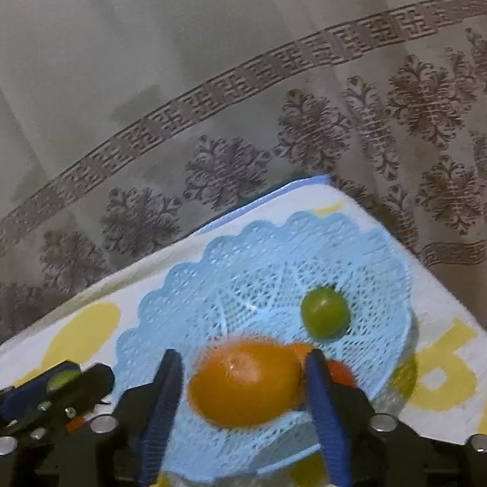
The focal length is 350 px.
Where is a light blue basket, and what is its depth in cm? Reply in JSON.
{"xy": [248, 283], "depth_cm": 30.0}
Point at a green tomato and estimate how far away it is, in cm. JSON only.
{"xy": [323, 308], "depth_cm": 22.1}
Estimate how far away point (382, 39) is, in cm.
35.3
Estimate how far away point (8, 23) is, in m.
0.32
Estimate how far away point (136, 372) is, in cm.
24.3
